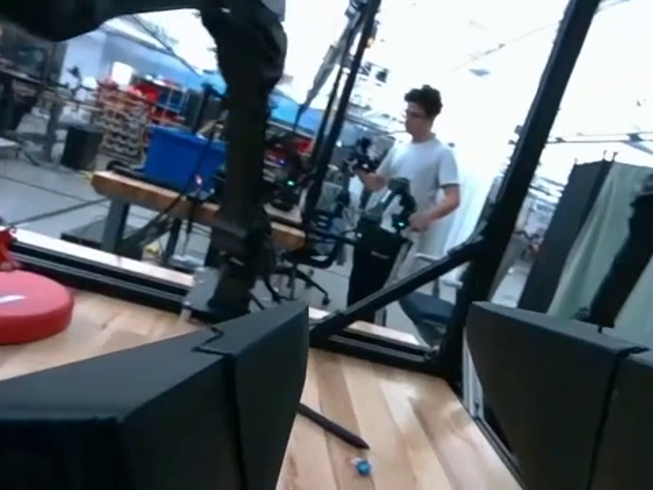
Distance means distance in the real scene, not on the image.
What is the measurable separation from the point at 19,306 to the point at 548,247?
312.9 centimetres

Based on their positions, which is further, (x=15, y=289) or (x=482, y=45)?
(x=482, y=45)

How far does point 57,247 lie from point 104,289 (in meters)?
0.154

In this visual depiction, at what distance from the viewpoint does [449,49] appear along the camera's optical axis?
411.4 centimetres

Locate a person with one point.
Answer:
(425, 165)

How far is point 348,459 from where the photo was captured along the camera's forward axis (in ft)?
1.414

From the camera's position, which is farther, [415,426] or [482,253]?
[482,253]

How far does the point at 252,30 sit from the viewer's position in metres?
0.452

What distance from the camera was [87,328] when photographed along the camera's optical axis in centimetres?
52.8

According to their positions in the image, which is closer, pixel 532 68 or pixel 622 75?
pixel 622 75

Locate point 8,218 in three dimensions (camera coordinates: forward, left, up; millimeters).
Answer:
(3042, 2103, 176)

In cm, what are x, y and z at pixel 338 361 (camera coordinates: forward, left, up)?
(64.6, -1.8, -17.1)

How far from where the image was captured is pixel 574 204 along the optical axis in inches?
111.14

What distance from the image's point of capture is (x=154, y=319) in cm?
60.2

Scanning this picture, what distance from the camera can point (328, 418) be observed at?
0.492 m

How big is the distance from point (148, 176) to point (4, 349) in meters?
1.450

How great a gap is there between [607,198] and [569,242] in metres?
0.359

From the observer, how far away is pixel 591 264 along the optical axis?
2.599 metres
